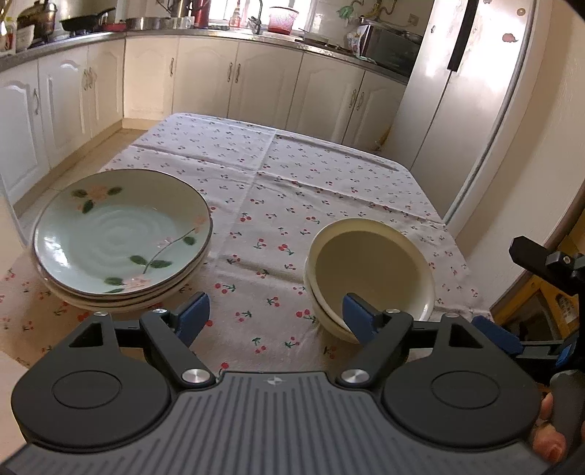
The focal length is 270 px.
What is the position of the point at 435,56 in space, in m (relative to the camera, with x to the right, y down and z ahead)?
(0.634, -0.731, 0.786)

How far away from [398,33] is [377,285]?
5.628ft

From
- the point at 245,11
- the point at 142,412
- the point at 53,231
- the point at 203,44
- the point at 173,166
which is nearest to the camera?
the point at 142,412

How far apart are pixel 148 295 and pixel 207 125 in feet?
1.341

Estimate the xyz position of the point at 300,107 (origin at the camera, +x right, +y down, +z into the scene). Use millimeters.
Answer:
(122, -721, 1399)

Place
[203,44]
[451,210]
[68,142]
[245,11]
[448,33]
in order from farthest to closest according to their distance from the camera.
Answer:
[245,11] > [203,44] > [68,142] > [448,33] > [451,210]

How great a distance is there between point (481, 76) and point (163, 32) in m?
1.525

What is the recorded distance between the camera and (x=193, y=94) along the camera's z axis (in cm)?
136.6

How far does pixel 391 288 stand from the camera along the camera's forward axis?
214mm

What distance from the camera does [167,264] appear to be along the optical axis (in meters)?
0.191

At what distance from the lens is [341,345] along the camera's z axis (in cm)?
19.7

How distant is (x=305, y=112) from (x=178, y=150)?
122.0 centimetres

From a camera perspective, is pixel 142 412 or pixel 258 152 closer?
pixel 142 412

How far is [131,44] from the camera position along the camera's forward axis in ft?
3.709

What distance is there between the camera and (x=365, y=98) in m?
1.327

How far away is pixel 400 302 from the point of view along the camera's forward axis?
0.666 feet

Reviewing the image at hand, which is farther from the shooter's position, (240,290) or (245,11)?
(245,11)

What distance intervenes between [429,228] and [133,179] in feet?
1.294

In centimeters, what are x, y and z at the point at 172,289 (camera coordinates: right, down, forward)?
(-7.1, 3.5, 17.2)

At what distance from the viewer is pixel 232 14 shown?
1406 millimetres

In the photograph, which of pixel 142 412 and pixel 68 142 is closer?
pixel 142 412

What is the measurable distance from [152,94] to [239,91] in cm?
54.3

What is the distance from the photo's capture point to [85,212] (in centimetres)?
20.2
